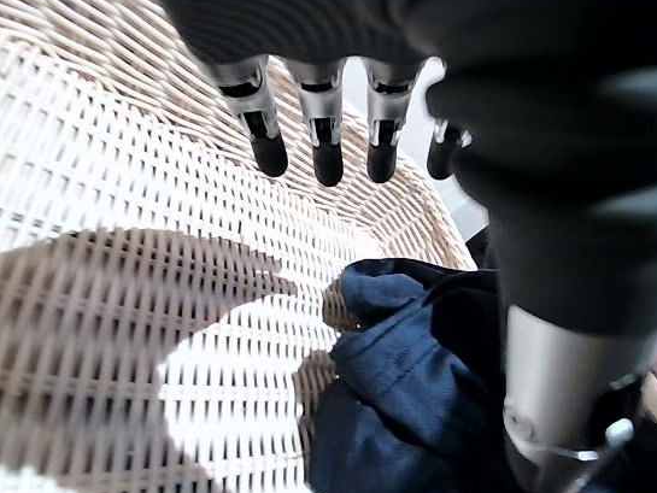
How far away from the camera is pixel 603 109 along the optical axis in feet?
0.147

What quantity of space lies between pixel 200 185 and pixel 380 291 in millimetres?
118

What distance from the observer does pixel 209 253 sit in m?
0.194

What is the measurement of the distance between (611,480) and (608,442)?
0.111 metres

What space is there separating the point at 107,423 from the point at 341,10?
13.6cm

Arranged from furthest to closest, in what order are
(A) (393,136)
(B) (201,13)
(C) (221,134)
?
(C) (221,134)
(A) (393,136)
(B) (201,13)

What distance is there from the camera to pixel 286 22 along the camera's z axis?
0.247 feet

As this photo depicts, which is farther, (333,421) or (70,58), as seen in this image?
(70,58)

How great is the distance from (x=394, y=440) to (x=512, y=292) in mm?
114

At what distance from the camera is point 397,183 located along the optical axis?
31.5 cm

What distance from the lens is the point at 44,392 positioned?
0.381 ft

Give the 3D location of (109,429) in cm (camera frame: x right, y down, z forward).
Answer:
(-7.3, 6.1, 12.2)

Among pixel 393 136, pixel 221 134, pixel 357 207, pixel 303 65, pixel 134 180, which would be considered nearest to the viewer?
pixel 303 65

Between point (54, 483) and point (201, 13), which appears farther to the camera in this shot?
point (54, 483)

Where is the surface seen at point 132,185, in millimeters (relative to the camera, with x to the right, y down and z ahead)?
(-93, -29, 185)

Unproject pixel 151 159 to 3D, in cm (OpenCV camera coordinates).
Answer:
(-9.1, -4.4, 20.2)

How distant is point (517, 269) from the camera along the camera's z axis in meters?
0.060

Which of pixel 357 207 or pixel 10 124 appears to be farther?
pixel 357 207

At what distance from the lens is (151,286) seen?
0.162 metres

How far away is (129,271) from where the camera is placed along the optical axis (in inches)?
6.24

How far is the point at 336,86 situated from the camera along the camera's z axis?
12.1 centimetres

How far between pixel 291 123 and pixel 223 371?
0.163m

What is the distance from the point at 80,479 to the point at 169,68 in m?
0.194
